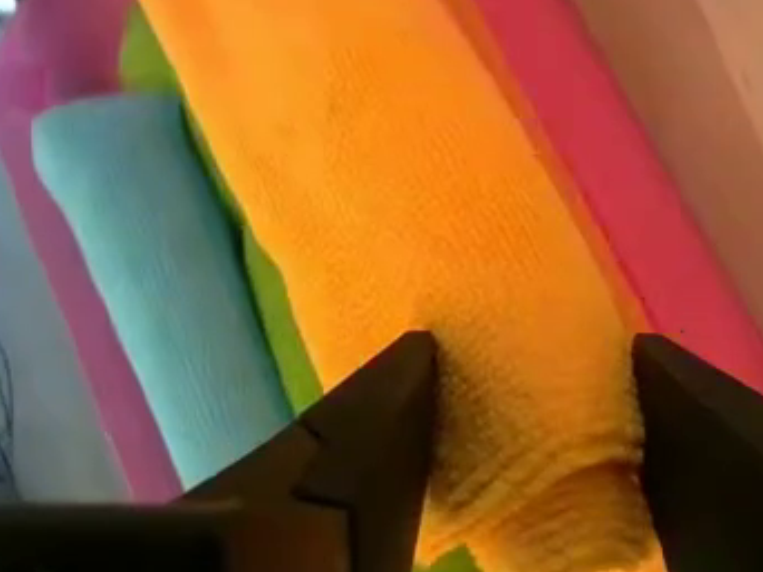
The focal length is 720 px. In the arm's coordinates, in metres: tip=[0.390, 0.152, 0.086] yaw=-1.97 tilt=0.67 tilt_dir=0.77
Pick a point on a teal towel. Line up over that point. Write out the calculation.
Teal towel: at (121, 170)
Where the gripper would land: (539, 368)
Gap right in the picture: about -0.132 m
Gap up in the picture: about 0.030 m
Picture right, in the arm's axes = (cos(yaw), sin(yaw)) = (cos(-1.97), sin(-1.97)) = (-0.389, -0.921)
Picture up, in the arm's axes = (-sin(yaw), cos(yaw)) = (0.921, -0.389)
Move = gap right * picture right + gap up * picture up = -0.132 * (-0.389, -0.921) + 0.030 * (0.921, -0.389) = (0.079, 0.110) m
New position = tip + move = (0.390, 0.152) + (0.079, 0.110) = (0.469, 0.262) m
Length of the move = sqrt(0.079^2 + 0.110^2) = 0.135 m
Lined up before moving (within 0.02 m)? 0.135 >= 0.02, so no
